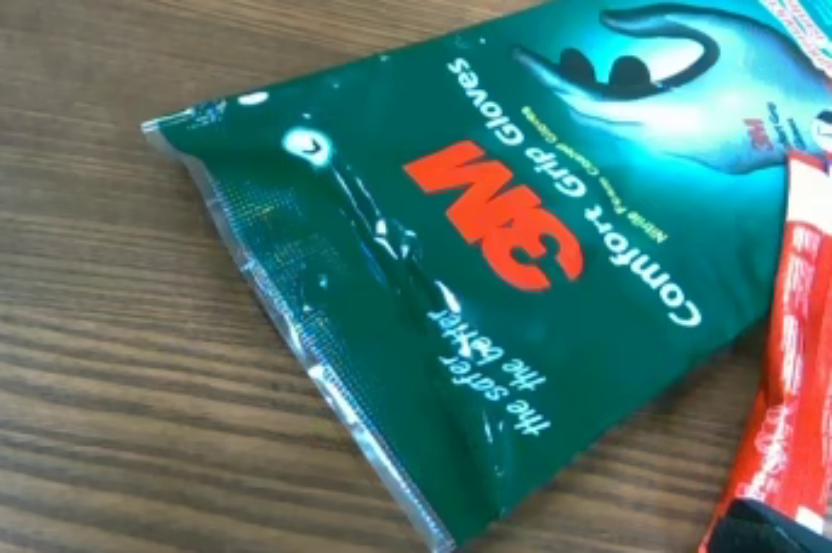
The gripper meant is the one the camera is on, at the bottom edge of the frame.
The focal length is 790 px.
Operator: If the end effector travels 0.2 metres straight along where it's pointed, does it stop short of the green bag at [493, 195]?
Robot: No
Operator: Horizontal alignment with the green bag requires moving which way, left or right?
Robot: Right
